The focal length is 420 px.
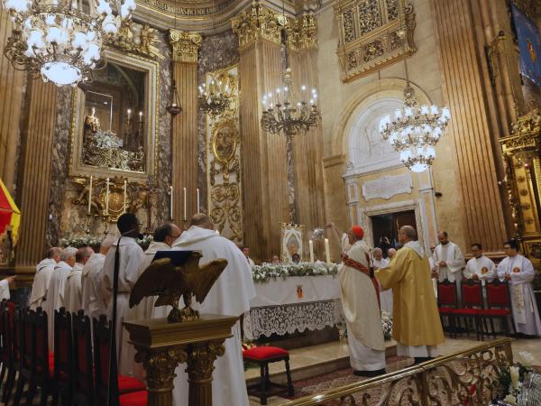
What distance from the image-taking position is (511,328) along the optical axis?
750 centimetres

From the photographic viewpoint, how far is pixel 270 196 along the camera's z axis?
410 inches

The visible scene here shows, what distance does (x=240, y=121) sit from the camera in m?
11.3

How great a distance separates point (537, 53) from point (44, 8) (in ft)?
36.9

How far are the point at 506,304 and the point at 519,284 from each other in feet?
2.30

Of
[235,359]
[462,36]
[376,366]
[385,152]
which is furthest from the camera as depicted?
[385,152]

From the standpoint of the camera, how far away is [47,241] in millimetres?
8382

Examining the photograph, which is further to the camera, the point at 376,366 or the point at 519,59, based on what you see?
the point at 519,59

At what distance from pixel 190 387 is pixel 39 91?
8138 mm

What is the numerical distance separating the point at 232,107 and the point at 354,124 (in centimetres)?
337

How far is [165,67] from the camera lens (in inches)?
450

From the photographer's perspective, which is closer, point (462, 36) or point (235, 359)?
point (235, 359)

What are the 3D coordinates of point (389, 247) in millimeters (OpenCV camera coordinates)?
(2945, 1097, 10439)

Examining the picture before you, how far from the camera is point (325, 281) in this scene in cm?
646

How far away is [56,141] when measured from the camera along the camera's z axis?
898 centimetres

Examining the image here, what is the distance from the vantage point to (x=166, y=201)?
1079 centimetres

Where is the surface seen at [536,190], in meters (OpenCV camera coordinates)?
(4.87, -0.23, 7.79)

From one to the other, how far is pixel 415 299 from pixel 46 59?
5645 mm

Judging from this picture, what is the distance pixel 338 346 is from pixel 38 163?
21.1ft

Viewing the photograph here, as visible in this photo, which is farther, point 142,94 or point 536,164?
point 142,94

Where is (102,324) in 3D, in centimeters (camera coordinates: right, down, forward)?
(-98, 70, 241)

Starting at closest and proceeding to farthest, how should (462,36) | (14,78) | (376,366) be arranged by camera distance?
1. (376,366)
2. (14,78)
3. (462,36)

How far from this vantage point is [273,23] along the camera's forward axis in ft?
37.2
